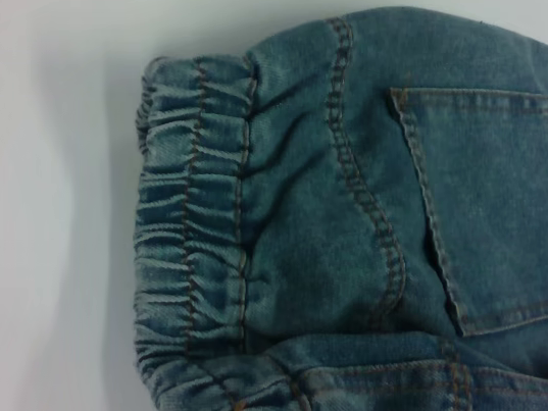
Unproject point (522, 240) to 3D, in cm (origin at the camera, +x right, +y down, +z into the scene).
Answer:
(12.3, 1.7, 31.6)

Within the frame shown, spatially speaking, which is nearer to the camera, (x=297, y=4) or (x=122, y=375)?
(x=122, y=375)

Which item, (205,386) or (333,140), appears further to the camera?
(333,140)

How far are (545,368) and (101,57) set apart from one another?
0.243 meters

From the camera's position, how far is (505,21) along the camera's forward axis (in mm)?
368

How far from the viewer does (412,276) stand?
0.251m

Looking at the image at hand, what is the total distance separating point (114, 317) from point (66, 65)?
93mm

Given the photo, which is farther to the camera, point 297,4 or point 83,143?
point 297,4

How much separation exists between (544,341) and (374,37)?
165mm

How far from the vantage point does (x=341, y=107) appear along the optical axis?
0.888ft

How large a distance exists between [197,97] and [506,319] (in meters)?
0.179

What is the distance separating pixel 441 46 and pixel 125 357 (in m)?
0.208

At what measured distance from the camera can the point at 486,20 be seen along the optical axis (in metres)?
0.359

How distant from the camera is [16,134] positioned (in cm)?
20.9

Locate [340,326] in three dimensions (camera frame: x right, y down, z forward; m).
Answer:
(0.025, 0.046, 0.235)

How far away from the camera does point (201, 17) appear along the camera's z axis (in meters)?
0.260

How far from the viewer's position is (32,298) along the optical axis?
198 millimetres

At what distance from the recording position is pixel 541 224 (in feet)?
1.064

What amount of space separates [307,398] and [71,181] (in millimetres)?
110

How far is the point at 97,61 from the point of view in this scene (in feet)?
0.758

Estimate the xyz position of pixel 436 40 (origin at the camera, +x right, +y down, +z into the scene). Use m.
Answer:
(0.077, -0.079, 0.305)
